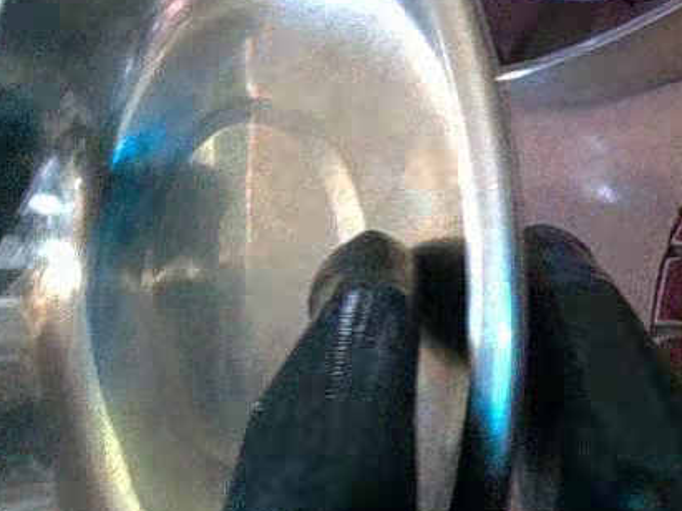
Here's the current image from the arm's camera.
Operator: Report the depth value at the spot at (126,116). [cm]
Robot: 17 cm
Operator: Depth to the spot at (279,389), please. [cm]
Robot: 7 cm
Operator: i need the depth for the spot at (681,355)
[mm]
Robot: 125 mm
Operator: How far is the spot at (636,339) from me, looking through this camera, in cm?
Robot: 6 cm
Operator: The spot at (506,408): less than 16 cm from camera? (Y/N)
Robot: Y
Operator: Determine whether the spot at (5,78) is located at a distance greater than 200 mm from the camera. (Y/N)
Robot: N
